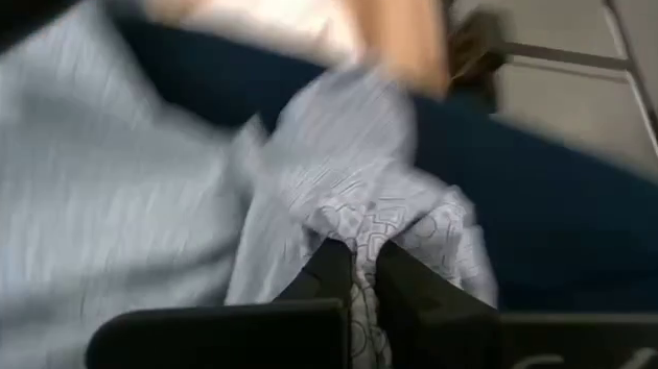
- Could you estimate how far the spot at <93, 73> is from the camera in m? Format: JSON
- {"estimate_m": 0.186}
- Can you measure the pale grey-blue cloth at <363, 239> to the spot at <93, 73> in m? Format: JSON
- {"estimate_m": 0.183}
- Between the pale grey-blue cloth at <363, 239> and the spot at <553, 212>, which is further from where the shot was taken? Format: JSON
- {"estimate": "spot at <553, 212>"}
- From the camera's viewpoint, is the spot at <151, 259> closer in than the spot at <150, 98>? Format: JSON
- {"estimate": true}
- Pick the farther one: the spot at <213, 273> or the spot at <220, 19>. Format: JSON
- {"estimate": "spot at <220, 19>"}
